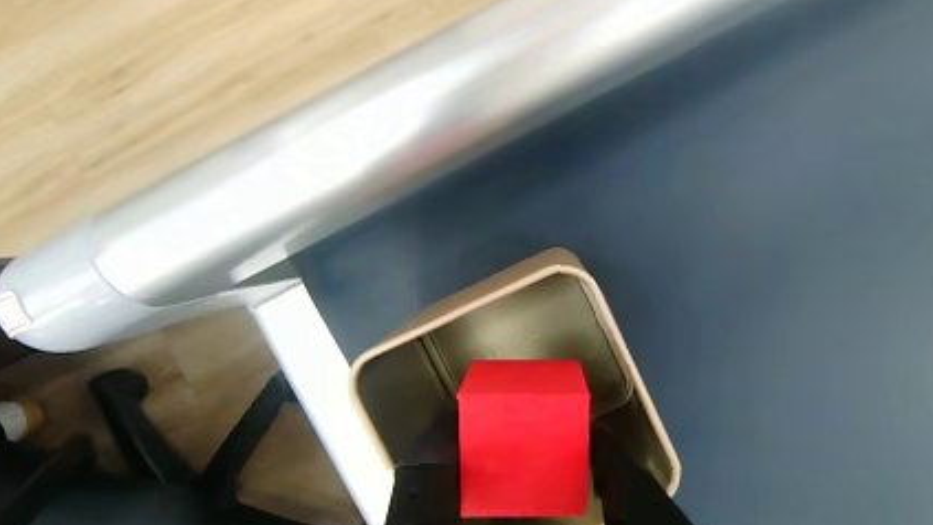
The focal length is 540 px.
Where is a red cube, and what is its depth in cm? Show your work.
Pixel: (521, 440)
Opposite edges: (459, 438), (590, 438)
Apparent span = 590 - 459 = 131 px
Physical span: about 3.3 cm
Distance from the camera = focal length * physical span / apparent span = 540 * 3.3 / 131 = 13.6 cm
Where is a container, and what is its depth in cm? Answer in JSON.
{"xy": [409, 387], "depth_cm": 17.7}
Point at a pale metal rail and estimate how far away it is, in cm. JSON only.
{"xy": [585, 29], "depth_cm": 11.4}
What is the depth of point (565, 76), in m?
0.118
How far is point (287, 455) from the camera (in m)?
1.025
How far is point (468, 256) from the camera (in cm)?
21.3
